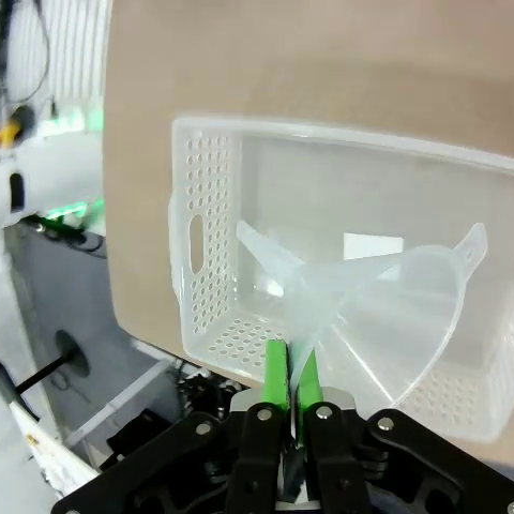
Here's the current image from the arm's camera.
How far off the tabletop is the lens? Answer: 30.6 cm
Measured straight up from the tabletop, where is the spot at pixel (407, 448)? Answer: 23.7 cm
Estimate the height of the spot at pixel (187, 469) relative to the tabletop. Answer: 26.1 cm
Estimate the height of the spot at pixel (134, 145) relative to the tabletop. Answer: 0.0 cm
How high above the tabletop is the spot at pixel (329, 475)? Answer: 25.4 cm
